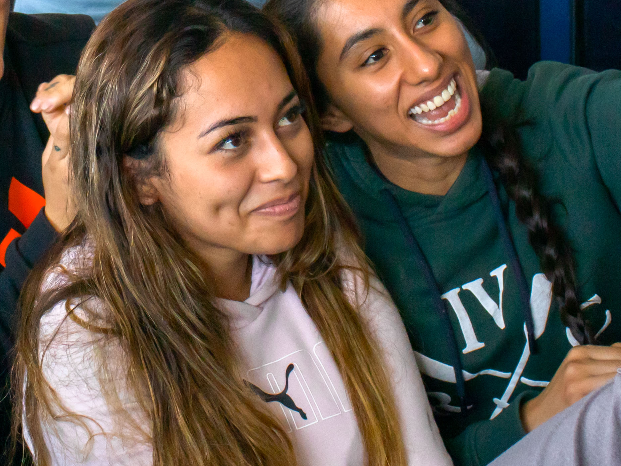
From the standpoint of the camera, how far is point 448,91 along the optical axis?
1736mm

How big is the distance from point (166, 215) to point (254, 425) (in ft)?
0.92

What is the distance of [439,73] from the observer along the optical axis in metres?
1.73

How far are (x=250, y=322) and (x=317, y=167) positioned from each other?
0.22m

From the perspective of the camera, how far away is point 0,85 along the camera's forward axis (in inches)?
83.2

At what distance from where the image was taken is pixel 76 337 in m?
1.54

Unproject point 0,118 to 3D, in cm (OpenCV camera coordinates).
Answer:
(-49, -18, 211)

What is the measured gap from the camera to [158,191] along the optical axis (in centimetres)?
163

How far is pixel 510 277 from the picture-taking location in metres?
1.78

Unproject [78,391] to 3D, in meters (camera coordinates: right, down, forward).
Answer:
(-0.26, 0.18, 1.52)

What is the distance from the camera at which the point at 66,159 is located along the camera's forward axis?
5.90 ft

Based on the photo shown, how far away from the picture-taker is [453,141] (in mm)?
1742

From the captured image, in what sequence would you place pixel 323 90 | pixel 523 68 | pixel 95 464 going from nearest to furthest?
pixel 95 464
pixel 323 90
pixel 523 68

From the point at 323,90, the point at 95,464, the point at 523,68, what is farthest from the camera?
the point at 523,68

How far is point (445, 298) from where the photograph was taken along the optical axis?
177 cm

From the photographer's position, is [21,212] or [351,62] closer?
[351,62]

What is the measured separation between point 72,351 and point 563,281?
0.65 metres

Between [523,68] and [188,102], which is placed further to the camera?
[523,68]

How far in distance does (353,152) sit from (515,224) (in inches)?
9.5

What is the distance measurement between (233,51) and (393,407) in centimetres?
47

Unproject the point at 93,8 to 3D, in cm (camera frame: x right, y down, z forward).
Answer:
(-39, -41, 242)

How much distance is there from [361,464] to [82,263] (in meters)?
0.41

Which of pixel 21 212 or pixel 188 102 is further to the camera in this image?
pixel 21 212
